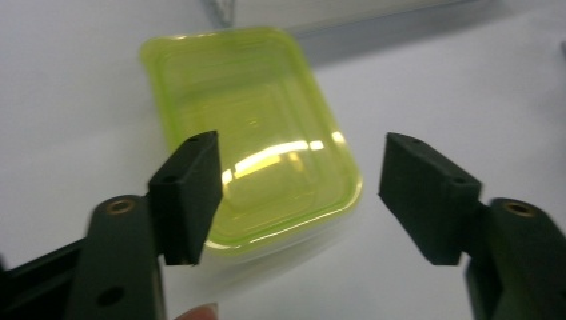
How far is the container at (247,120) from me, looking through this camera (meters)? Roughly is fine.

Around 0.24m.

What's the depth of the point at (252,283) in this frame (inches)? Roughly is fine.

Its depth is about 8in.

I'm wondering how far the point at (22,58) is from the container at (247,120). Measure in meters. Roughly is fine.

approx 0.17m

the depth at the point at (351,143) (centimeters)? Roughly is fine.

I'd say 25cm.

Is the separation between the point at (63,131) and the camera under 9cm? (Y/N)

N

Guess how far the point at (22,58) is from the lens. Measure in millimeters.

Roughly 217mm.

